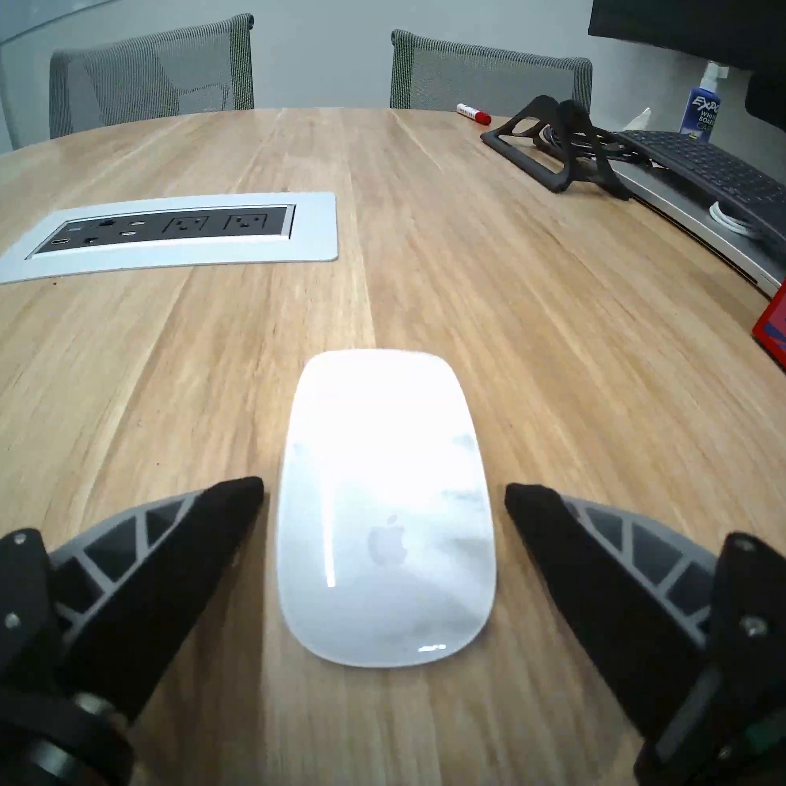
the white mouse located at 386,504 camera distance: 10.1 centimetres
